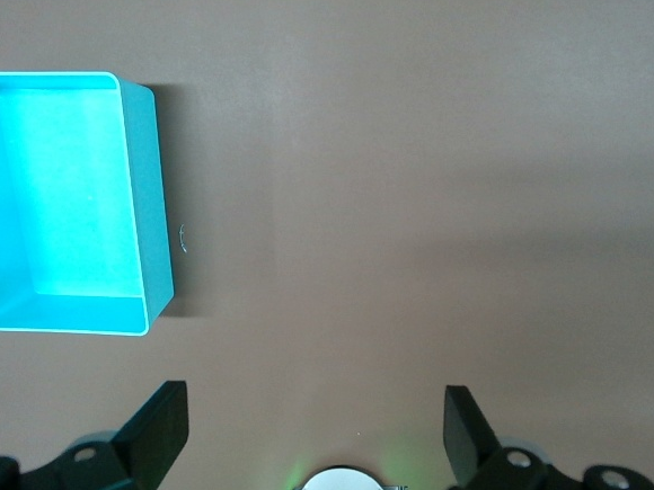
- Where along the depth axis is the bin at x=149, y=195, counting from the camera? Answer in metres. No need to be exact. Reply in plain English.
- The bin at x=149, y=195 sits 0.59 meters from the camera.
- Where along the depth axis is point x=63, y=422, counting from the camera? Answer in metres. No need to be exact. Reply in plain English.
- Point x=63, y=422 sits 0.75 meters from the camera.
- Where along the depth axis is point x=162, y=254, counting from the camera? Answer in metres. No need to be exact. Reply in plain English.
- Point x=162, y=254 sits 0.63 meters from the camera.
- Where along the depth axis is point x=123, y=34, counting from the camera? Answer in metres. No need to be exact. Reply in plain English.
- Point x=123, y=34 sits 0.58 meters from the camera.
